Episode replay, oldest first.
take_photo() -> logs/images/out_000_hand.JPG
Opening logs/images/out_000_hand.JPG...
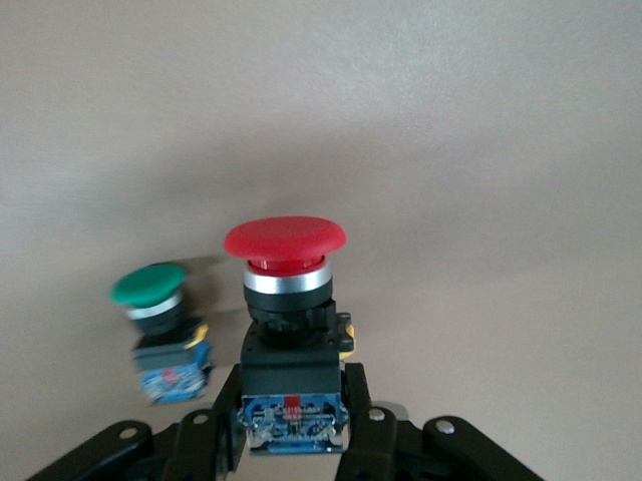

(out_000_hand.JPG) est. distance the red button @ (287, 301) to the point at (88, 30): 17.7 cm
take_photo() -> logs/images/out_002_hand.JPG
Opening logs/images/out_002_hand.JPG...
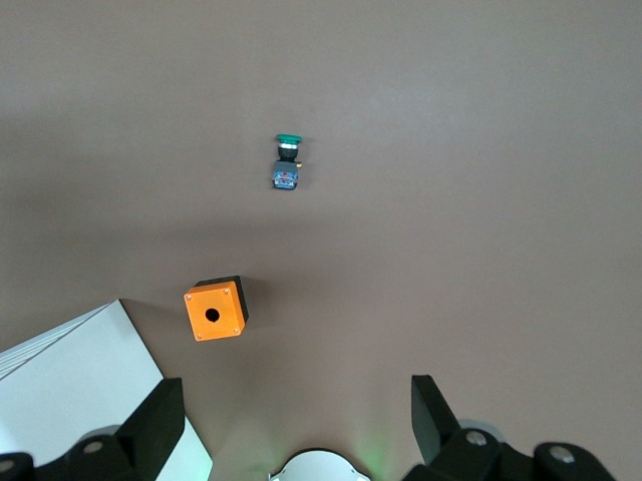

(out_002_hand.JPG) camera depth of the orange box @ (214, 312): 59.4 cm
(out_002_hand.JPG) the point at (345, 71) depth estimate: 56.2 cm
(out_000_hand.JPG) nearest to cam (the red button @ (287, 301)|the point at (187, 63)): the red button @ (287, 301)
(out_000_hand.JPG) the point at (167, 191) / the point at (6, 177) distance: 8.9 cm
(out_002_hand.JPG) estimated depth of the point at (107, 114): 58.5 cm
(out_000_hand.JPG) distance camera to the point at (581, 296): 24.4 cm
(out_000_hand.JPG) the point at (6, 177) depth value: 21.5 cm
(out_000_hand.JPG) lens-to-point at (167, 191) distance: 21.9 cm
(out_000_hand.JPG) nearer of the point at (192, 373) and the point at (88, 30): the point at (88, 30)
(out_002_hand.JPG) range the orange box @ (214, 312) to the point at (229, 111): 30.4 cm
